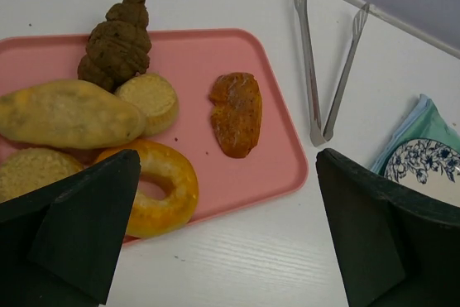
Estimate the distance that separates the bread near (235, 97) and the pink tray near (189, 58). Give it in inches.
about 3.1 inches
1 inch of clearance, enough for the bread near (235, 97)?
no
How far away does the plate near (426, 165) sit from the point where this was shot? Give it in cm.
about 46.0 centimeters
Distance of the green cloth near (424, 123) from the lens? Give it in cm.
about 48.5 centimeters
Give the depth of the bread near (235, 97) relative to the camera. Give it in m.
about 0.363 meters
